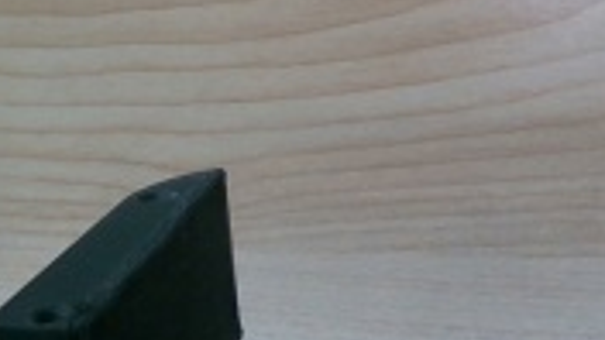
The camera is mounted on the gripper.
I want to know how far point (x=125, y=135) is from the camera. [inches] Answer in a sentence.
Measured from the camera, point (x=125, y=135) is 7.3 in away.
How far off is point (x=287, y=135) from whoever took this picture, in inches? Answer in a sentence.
The camera is separated from point (x=287, y=135) by 6.8 in.
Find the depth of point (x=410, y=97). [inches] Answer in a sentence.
The distance from the camera to point (x=410, y=97) comes out to 6.7 in.
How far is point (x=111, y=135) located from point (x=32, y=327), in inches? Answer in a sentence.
The vector from point (x=111, y=135) to point (x=32, y=327) has a length of 4.8 in.
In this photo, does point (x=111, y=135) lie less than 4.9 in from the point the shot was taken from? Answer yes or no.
no
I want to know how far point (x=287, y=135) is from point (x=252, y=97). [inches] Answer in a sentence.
Point (x=287, y=135) and point (x=252, y=97) are 0.6 in apart.
